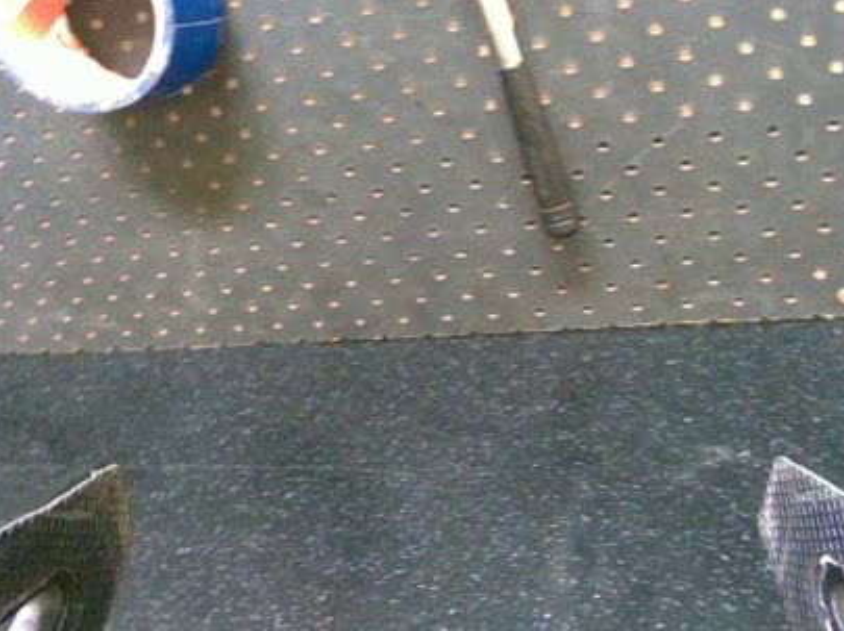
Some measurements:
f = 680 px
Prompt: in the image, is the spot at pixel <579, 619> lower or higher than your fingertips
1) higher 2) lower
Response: 2) lower

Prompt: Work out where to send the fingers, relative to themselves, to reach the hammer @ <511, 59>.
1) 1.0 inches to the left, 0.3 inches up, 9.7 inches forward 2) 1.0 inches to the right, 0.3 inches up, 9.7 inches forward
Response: 2) 1.0 inches to the right, 0.3 inches up, 9.7 inches forward

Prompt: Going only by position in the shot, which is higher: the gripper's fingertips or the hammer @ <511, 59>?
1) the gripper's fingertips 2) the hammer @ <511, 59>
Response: 2) the hammer @ <511, 59>

